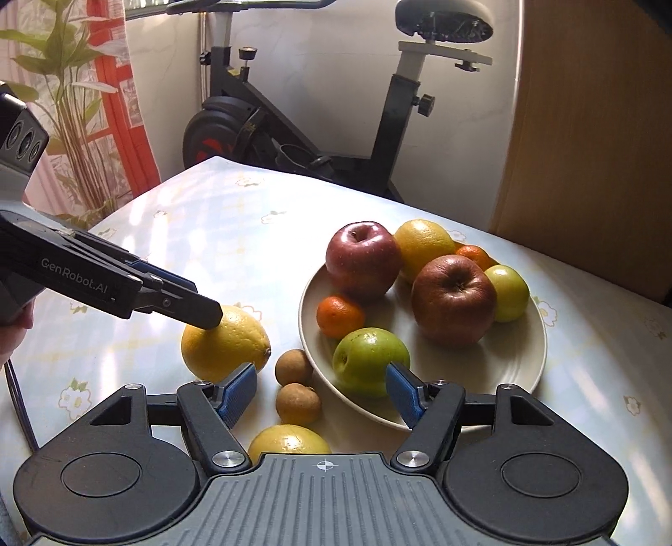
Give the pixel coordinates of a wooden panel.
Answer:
(588, 147)

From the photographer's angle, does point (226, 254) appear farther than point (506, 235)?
No

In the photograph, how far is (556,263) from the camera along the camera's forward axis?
301 mm

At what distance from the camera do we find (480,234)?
346 millimetres

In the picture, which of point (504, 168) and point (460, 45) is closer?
point (504, 168)

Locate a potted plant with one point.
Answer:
(72,105)

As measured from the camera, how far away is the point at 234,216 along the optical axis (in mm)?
390

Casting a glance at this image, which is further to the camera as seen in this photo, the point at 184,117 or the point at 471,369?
the point at 184,117

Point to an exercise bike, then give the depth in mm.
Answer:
(392,126), 641 mm

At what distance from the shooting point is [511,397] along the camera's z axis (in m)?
0.076

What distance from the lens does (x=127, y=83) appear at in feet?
1.850

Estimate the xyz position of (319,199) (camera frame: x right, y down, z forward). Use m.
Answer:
(-0.004, -0.127, 0.410)

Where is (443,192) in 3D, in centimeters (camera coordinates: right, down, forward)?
(40.8, -34.1, 96.8)

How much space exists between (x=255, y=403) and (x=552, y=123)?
40.3cm

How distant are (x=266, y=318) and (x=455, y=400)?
198mm

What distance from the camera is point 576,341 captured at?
21.8 centimetres

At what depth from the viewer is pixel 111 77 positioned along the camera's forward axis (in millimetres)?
515

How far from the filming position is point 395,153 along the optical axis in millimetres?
690

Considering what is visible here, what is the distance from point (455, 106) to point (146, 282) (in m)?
0.957

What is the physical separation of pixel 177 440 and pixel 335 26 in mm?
1120

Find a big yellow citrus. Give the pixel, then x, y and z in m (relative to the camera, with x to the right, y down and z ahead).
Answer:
(227, 345), at (-0.058, 0.031, 0.184)

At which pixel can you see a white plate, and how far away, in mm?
(525, 366), 192 mm
